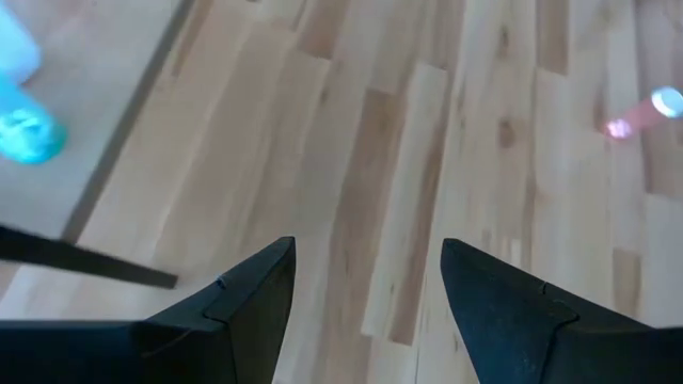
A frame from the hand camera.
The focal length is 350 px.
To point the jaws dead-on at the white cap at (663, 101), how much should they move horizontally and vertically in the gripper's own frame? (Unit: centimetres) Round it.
29 centimetres to the right / 3 centimetres up
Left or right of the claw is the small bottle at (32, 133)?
Left
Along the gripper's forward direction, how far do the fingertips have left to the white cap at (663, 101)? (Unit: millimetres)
233 millimetres
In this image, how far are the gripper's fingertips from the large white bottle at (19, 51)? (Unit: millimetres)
171 millimetres
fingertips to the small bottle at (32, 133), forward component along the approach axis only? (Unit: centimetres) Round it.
4 centimetres
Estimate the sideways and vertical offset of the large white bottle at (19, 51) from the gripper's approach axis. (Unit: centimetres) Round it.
15 centimetres to the left / 6 centimetres up
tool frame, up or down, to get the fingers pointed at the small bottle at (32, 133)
Up
